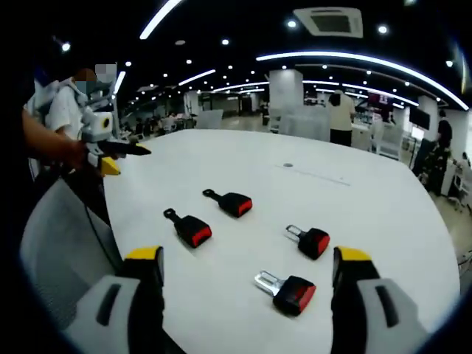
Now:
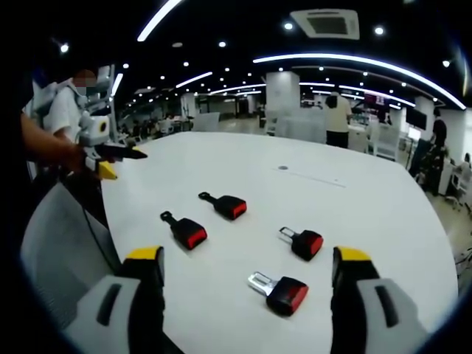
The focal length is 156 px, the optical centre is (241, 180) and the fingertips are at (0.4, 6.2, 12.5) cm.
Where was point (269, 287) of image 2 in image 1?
[276, 286]
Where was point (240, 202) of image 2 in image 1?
[246, 199]
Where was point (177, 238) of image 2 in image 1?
[181, 236]
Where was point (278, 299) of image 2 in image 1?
[285, 299]
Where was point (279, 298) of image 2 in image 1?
[286, 298]
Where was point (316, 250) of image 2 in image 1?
[323, 249]
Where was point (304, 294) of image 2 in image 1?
[311, 294]
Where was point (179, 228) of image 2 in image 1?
[183, 225]
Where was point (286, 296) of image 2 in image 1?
[293, 295]
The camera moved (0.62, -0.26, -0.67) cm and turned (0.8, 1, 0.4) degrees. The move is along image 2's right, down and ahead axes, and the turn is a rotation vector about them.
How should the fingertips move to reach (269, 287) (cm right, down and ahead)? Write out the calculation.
Same point in image 1: (276, 286)
Lens distortion: too large to triangulate
Depth: about 18.7 cm
Right of the camera: about 4.1 cm
Down from the camera: about 15.8 cm
From the fingertips = (right, down, depth) - fingertips = (4.1, 15.8, 18.7) - (0.4, 6.2, 12.5) = (3.7, 9.6, 6.2) cm
Would closing now pinch that exact spot? no
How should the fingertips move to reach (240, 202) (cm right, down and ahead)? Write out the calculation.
Same point in image 1: (246, 199)
Lens distortion: small
With the camera's turn undone = (246, 199) rotated by (-0.8, -1, -0.4) degrees = (243, 201)
Disparity in x = 243 - 240 = 3 px, too small to triangulate
Depth: about 35.5 cm
Right of the camera = (x - centre x) * depth / focal length = (240 - 241) * 35.5 / 156 = -0.2 cm
Down from the camera = (y - centre y) * depth / focal length = (202 - 180) * 35.5 / 156 = 5.0 cm
From the fingertips = (right, down, depth) - fingertips = (-0.2, 5.0, 35.5) - (0.4, 6.2, 12.5) = (-0.6, -1.2, 23.0) cm
Would closing now pinch that exact spot? no
